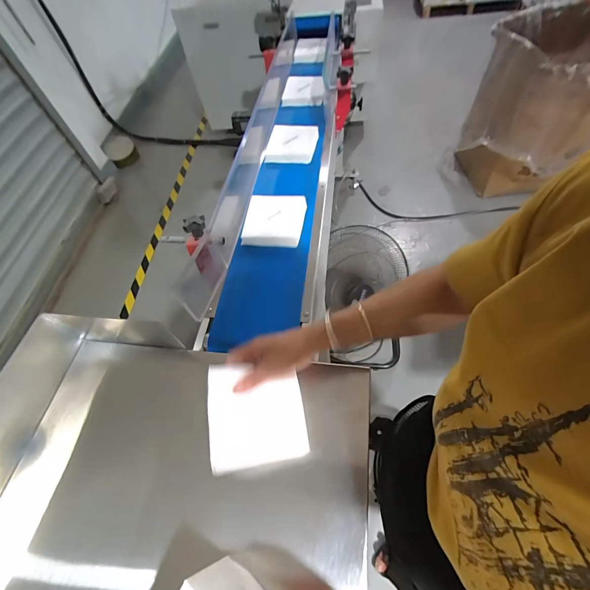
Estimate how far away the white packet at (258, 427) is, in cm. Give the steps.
Opposite edges: (241, 365), (241, 471)
True span ≈ 13.5 cm
Apparent span = 471 - 365 = 106 px
Focal length ≈ 320 px
Distance = focal length · true span / apparent span = 320 · 13.5 / 106 = 40.8 cm
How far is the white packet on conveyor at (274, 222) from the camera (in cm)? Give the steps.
Opposite edges: (243, 223), (303, 223)
True span ≈ 12.6 cm
Apparent span = 303 - 243 = 60 px
Distance = focal length · true span / apparent span = 320 · 12.6 / 60 = 67.2 cm
